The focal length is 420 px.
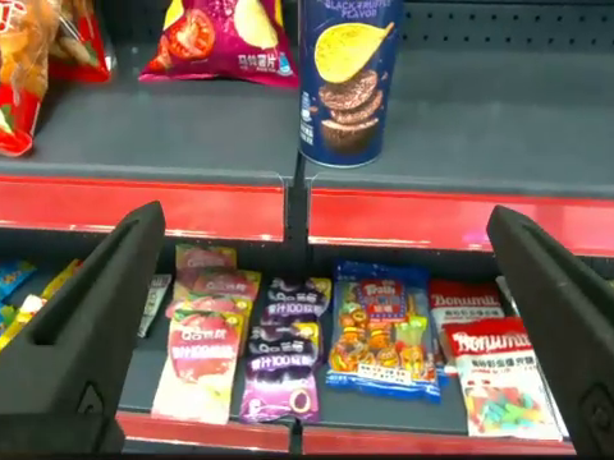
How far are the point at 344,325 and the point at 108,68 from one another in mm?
469

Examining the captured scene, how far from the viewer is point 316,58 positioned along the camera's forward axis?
10.58 inches

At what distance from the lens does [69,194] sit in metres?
0.306

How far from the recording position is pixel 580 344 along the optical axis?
87mm

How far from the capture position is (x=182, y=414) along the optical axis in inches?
22.47

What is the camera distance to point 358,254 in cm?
74.7

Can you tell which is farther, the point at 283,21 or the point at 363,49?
the point at 283,21

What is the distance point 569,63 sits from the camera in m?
0.484

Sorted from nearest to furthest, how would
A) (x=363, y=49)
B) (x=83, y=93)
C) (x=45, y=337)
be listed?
1. (x=45, y=337)
2. (x=363, y=49)
3. (x=83, y=93)

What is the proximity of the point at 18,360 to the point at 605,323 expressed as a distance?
112 mm

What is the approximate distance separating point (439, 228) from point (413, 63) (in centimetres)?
26.8

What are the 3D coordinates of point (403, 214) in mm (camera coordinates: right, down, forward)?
(67, -11, 292)

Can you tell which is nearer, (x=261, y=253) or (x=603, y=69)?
(x=603, y=69)

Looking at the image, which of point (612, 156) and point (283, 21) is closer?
point (612, 156)

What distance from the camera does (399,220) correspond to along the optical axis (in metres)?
0.293

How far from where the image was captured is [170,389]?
0.591 metres

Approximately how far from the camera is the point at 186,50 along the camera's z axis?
41.3 cm

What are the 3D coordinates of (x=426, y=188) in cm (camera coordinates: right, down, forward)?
(8.3, -2.8, 29.0)

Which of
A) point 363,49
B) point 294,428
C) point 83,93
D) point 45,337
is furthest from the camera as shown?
point 294,428

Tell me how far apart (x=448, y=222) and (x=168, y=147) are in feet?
0.718

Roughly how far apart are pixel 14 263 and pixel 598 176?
892 millimetres

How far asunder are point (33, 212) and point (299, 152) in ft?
0.684

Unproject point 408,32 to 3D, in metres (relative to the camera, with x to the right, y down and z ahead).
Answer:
(0.123, -0.239, 0.510)
